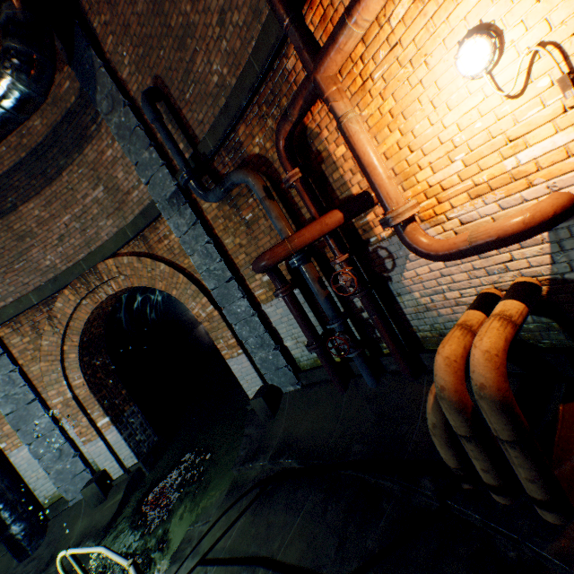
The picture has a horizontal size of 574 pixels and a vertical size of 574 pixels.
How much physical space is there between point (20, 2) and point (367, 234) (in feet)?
19.5

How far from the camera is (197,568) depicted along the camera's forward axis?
3.47m

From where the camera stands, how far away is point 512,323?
6.95ft

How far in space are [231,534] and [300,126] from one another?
5195 mm

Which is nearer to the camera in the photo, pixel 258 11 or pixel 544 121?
pixel 544 121

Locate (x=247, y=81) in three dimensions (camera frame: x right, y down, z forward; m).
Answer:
(-0.49, -2.57, 3.59)

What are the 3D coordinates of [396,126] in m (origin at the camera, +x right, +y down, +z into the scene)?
(1.04, -1.52, 2.71)

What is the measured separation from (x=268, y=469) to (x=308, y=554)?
1.67 metres

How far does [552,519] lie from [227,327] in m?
4.89

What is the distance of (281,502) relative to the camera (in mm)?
3699

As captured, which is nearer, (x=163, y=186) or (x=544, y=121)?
(x=544, y=121)

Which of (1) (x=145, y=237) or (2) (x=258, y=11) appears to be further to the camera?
(1) (x=145, y=237)

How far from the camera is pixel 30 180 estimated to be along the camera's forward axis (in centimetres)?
620

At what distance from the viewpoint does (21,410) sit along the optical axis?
20.4 ft

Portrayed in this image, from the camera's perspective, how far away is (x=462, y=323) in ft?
8.14

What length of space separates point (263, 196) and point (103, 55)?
13.5 feet

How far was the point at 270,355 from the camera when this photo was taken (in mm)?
5418

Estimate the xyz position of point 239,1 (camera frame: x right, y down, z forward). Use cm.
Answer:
(-54, -327, 329)

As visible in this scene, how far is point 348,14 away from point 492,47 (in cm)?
105

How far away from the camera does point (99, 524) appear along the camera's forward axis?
5.58 m

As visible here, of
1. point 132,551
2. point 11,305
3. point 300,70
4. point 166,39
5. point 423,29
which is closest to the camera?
point 423,29

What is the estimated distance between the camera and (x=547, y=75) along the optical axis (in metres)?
1.80

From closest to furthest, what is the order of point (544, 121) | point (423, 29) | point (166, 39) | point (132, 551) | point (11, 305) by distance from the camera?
point (544, 121), point (423, 29), point (166, 39), point (132, 551), point (11, 305)
